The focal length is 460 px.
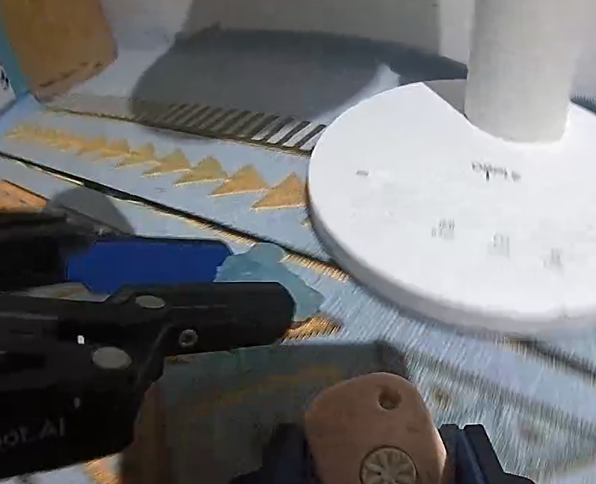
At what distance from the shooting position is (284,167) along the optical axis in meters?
0.223

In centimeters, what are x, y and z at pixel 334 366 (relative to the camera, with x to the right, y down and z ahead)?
(1.1, 3.9, 14.3)

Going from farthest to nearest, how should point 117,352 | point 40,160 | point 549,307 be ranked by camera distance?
point 40,160 > point 549,307 > point 117,352

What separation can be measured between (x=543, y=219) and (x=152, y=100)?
27.0 cm

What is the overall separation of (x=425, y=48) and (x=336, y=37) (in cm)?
6.6

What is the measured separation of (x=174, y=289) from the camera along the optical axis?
11.3 centimetres

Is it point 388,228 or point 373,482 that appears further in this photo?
point 388,228

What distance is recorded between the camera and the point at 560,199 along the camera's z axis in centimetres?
15.7

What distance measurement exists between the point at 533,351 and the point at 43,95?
0.450m

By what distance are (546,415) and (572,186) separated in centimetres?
9.5

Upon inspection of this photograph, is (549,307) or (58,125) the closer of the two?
(549,307)

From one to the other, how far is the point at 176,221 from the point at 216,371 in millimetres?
85

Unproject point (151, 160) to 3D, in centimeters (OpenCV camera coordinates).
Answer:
(-8.4, -4.8, 25.3)

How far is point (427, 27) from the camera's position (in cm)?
26.0

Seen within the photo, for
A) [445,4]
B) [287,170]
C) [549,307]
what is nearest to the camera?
[549,307]

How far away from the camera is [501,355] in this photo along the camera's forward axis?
0.134 meters

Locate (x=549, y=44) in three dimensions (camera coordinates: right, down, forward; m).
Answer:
(0.094, -0.083, 0.153)

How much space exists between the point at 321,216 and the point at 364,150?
43 millimetres

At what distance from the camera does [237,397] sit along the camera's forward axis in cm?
14.1

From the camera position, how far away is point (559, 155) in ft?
0.576

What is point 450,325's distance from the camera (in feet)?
0.476

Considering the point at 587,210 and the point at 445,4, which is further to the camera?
the point at 445,4

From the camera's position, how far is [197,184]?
8.90 inches
